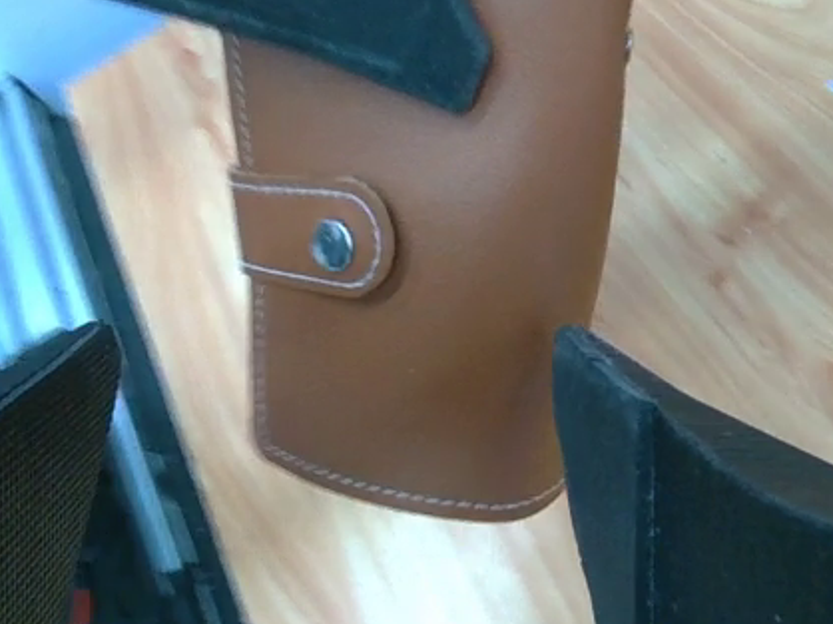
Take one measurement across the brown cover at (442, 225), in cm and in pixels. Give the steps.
Actual span ≈ 6.9 cm
Edge pixels: (236, 207), (606, 240)
Apparent span = √((606 − 236)² + (240 − 207)²) = 371 px
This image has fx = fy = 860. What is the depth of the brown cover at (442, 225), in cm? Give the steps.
Depth = focal length × actual span ÷ apparent span = 860 × 6.9 ÷ 371 = 16.0 cm
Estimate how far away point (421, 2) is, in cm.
13.5
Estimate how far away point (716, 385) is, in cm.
35.8
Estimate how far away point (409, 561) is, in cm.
36.6
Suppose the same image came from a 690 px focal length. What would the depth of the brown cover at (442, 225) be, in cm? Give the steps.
Depth = focal length × actual span ÷ apparent span = 690 × 6.9 ÷ 371 = 12.8 cm
